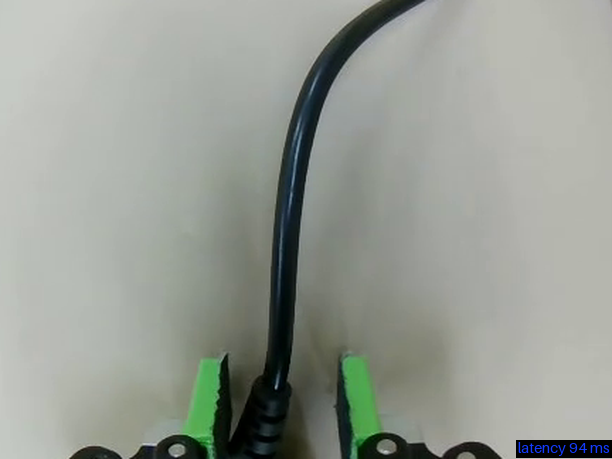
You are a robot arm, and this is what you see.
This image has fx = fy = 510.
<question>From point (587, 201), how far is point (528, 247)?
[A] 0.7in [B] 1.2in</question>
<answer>[B] 1.2in</answer>
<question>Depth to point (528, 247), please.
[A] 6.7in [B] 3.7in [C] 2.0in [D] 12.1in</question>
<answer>[A] 6.7in</answer>
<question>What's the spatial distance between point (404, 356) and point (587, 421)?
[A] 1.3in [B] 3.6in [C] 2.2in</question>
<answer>[B] 3.6in</answer>
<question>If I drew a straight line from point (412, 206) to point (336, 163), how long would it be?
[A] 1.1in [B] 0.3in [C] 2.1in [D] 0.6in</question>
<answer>[A] 1.1in</answer>
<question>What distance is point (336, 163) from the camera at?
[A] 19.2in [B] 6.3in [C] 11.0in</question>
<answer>[B] 6.3in</answer>
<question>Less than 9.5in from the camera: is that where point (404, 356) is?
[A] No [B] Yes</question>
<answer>[B] Yes</answer>
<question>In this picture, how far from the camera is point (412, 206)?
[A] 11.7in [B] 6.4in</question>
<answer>[B] 6.4in</answer>
